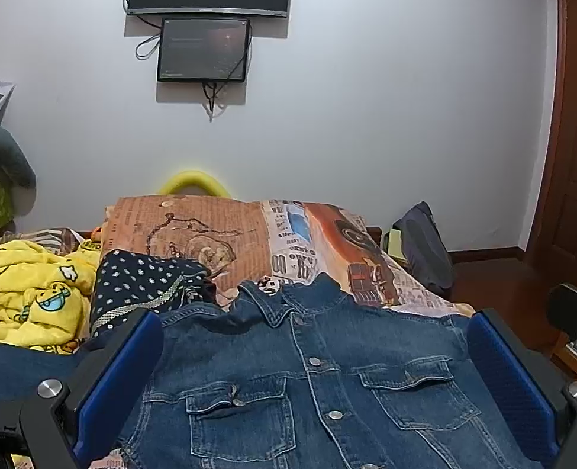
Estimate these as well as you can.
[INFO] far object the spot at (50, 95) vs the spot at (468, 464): The spot at (50, 95).
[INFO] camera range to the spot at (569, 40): 5 feet.
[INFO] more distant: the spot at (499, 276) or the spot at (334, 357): The spot at (499, 276).
